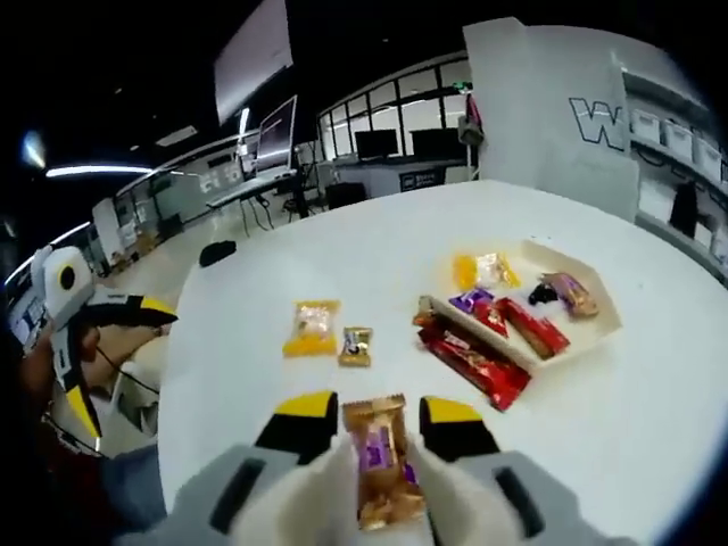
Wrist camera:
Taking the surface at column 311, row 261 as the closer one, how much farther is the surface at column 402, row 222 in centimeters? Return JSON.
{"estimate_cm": 11.3}
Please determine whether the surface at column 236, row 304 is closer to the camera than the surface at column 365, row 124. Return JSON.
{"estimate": true}
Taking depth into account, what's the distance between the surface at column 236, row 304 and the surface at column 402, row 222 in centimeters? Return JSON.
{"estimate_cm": 34.9}
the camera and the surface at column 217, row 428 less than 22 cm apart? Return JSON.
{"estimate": true}
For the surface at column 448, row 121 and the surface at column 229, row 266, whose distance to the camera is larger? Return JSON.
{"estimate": "surface at column 448, row 121"}
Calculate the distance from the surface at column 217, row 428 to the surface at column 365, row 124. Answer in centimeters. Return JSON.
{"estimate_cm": 529.1}
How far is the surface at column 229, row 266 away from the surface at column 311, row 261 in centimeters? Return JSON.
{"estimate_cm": 18.5}
